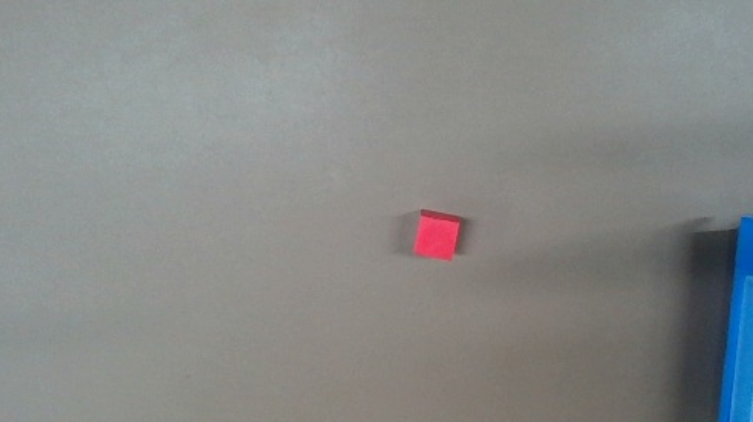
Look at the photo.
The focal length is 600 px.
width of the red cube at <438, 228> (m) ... 0.034
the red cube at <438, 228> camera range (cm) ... 52.2
